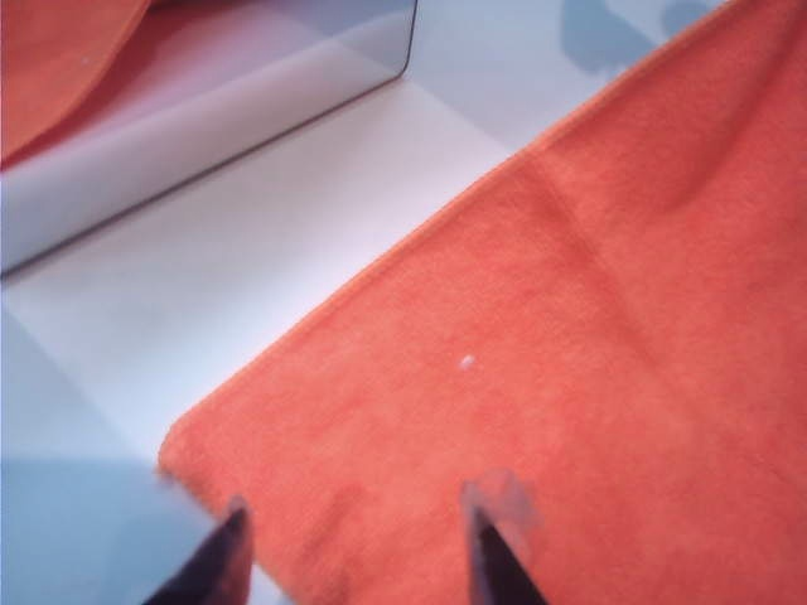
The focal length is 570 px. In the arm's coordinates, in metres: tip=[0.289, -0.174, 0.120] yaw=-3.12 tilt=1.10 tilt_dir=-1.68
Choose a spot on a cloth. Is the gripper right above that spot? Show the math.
Cloth: pixel (586, 330)
Going straight down, the gripper lands at: (302, 594)
Offset right in the image ~ 0.102 m
Offset up in the image ~ 0.100 m
Image right, in the arm's axes = (cos(yaw), sin(yaw)) = (cos(-3.12), sin(-3.12)) = (-1.000, -0.022)
Image up, in the arm's axes = (-sin(yaw), cos(yaw)) = (0.022, -1.000)
Move = offset right * image right + offset up * image up = 0.102 * (-1.000, -0.022) + 0.100 * (0.022, -1.000) = (-0.100, -0.102) m
Target = tip + move = (0.289, -0.174) + (-0.100, -0.102) = (0.189, -0.276) m
Length of the move = sqrt((-0.100)**2 + (-0.102)**2) = 0.143 m
Lined up (within 0.02 m)? 0.143 >= 0.02, so no
